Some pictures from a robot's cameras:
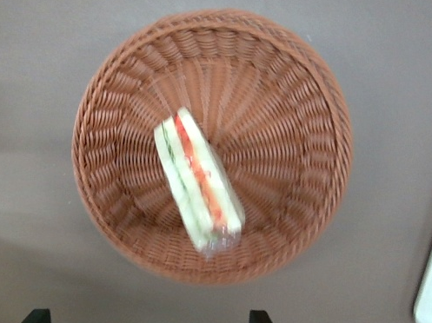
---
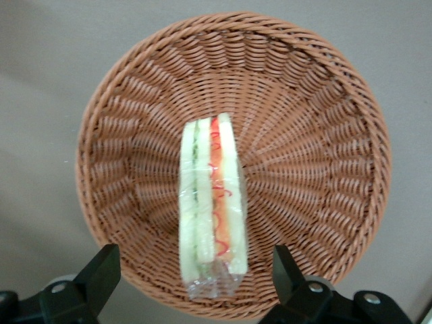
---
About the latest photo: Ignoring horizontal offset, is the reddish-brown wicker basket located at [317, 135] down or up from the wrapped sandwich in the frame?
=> Up.
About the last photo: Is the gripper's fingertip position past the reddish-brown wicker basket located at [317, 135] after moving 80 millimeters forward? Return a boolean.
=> False
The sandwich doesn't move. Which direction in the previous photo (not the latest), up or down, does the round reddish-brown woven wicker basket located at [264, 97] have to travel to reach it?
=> Down.
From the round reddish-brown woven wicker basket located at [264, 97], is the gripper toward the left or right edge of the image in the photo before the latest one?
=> Left.
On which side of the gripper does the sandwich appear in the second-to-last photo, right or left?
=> Right.
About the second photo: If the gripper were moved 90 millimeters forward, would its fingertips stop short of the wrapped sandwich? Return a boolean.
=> False
